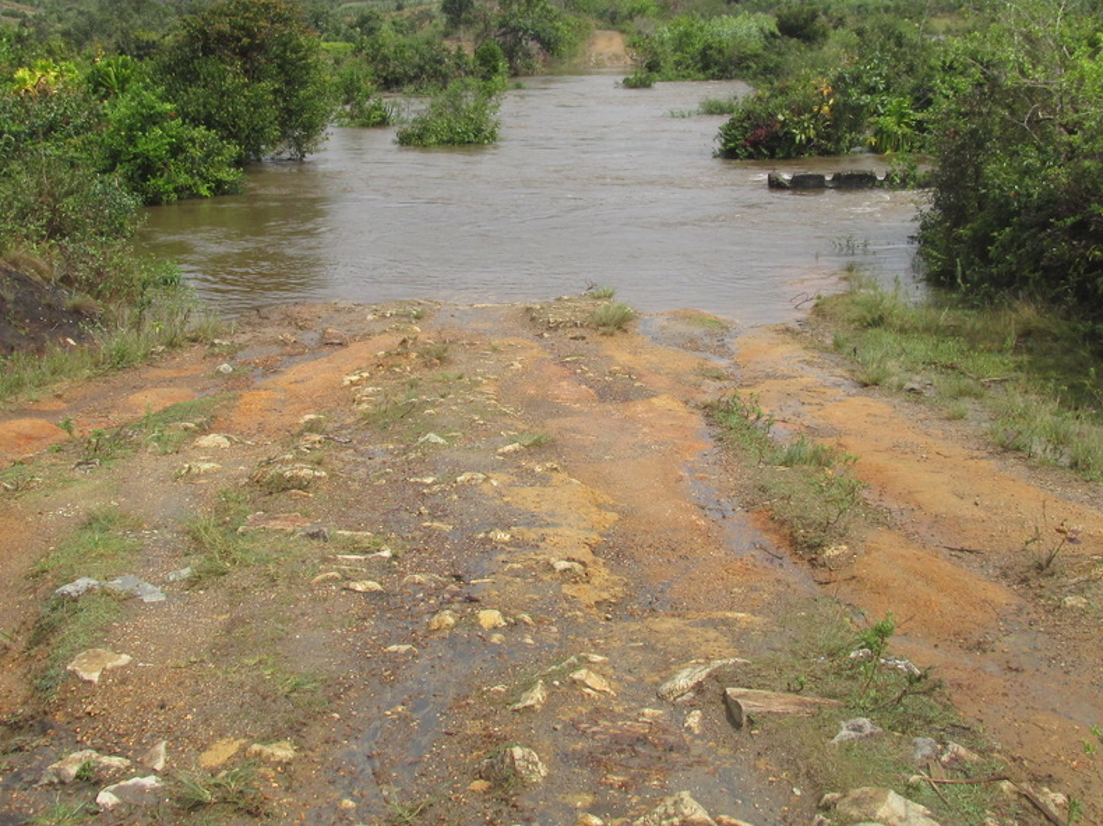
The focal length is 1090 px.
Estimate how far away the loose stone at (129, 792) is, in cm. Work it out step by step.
Opposite edges: (96, 803), (160, 778)
Physical span ≈ 20.6 cm
Span in the image = sqrt((160 - 96)^2 + (803 - 778)^2) = 69 px
Depth = focal length * physical span / span in the image = 1090 * 20.6 / 69 = 325.4 cm
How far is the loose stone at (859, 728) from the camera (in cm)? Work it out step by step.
Opposite edges: (831, 742), (882, 732)
Physical span ≈ 17.7 cm
Span in the image = sqrt((882 - 831)^2 + (742 - 732)^2) = 52 px
Depth = focal length * physical span / span in the image = 1090 * 17.7 / 52 = 371.0 cm
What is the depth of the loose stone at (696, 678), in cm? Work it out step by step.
Opposite edges: (661, 698), (740, 657)
Physical span ≈ 32.7 cm
Span in the image = sqrt((740 - 661)^2 + (698 - 657)^2) = 89 px
Depth = focal length * physical span / span in the image = 1090 * 32.7 / 89 = 400.5 cm
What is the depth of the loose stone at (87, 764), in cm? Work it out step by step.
Opposite edges: (45, 770), (132, 763)
Physical span ≈ 27.2 cm
Span in the image = sqrt((132 - 45)^2 + (770 - 763)^2) = 87 px
Depth = focal length * physical span / span in the image = 1090 * 27.2 / 87 = 340.8 cm
